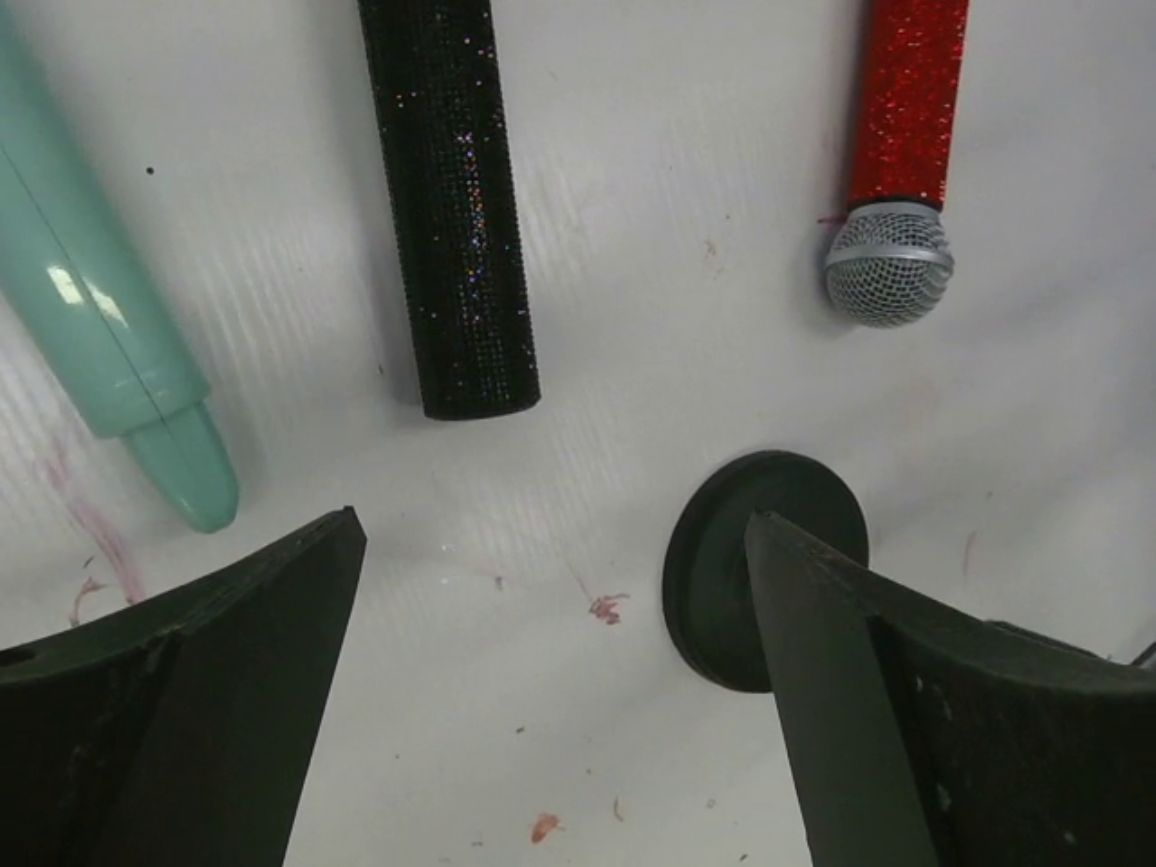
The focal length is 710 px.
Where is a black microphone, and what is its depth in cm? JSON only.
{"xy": [430, 53], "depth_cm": 19.8}
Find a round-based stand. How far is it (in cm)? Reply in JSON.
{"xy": [708, 605], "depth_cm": 29.9}
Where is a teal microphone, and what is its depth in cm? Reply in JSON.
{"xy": [78, 288], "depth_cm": 17.2}
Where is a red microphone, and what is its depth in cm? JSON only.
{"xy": [889, 261], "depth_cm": 28.1}
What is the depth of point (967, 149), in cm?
35.5
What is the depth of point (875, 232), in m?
0.286
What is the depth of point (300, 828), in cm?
24.2
